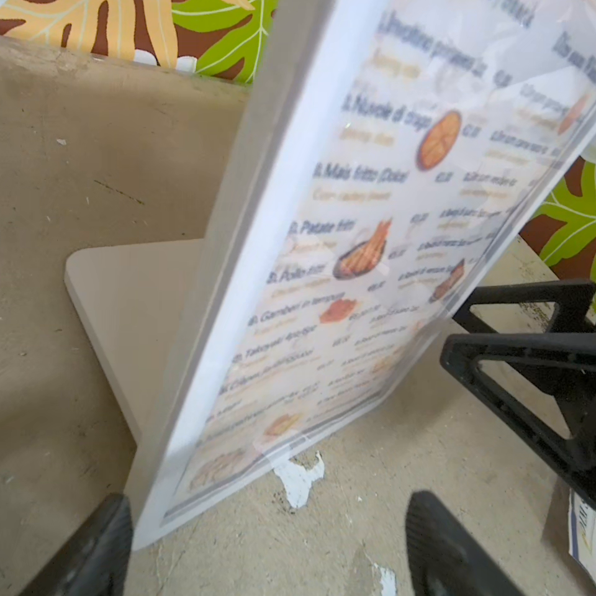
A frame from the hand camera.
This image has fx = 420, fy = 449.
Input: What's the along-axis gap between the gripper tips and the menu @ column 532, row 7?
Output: Approx. 4.7 cm
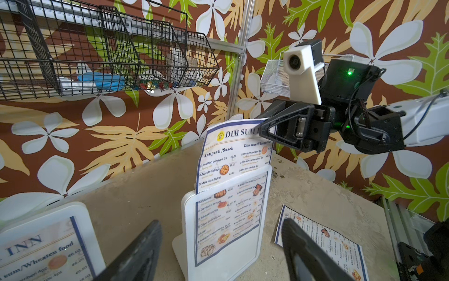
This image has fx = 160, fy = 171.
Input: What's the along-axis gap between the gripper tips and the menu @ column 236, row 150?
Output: Approx. 12.1 cm
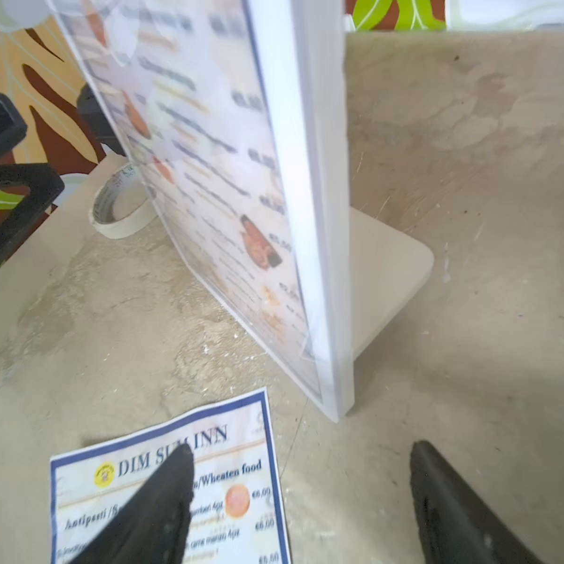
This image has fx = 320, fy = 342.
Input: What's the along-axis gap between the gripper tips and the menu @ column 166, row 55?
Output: Approx. 3.9 cm
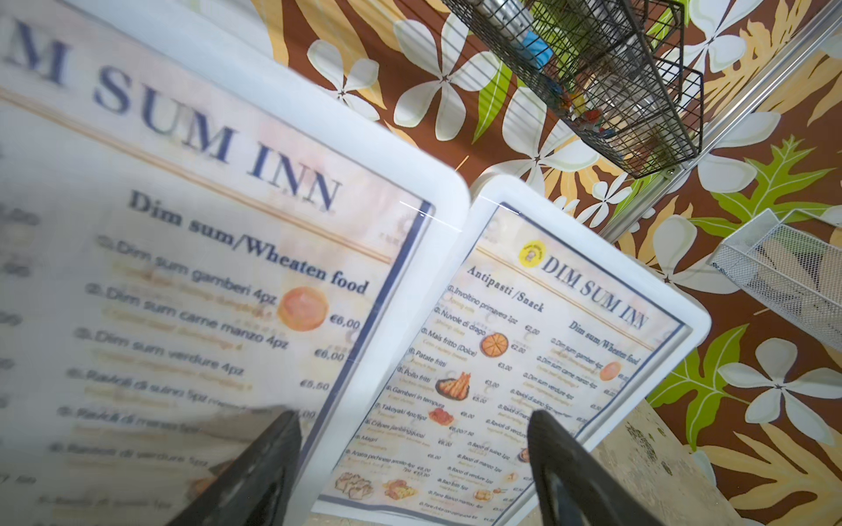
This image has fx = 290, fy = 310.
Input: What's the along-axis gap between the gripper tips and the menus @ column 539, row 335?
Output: Approx. 6.4 cm
